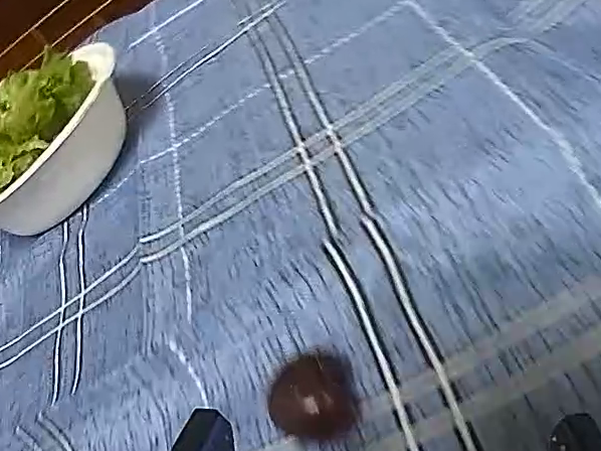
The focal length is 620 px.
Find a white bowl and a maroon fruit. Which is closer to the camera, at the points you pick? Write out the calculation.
White bowl: pixel (67, 170), depth ≈ 31.8 cm
Maroon fruit: pixel (311, 397), depth ≈ 17.8 cm
Comparison: 17.8 < 31.8
Answer: maroon fruit
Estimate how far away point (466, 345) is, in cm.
18.6
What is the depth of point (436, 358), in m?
0.188
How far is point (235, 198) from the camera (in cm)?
28.0
